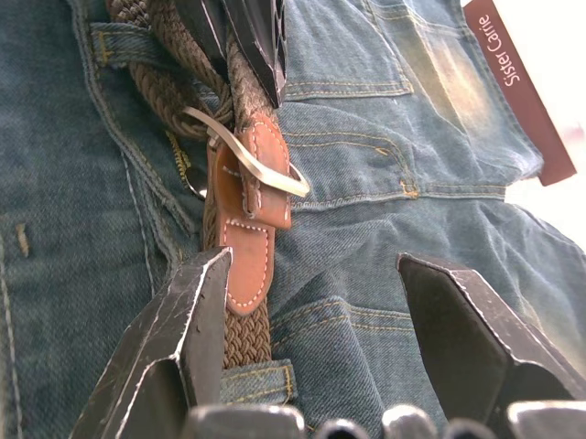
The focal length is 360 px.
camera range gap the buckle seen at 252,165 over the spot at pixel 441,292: 0.036m
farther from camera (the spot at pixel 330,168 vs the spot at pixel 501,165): the spot at pixel 501,165
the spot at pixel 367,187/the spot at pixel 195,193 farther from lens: the spot at pixel 367,187
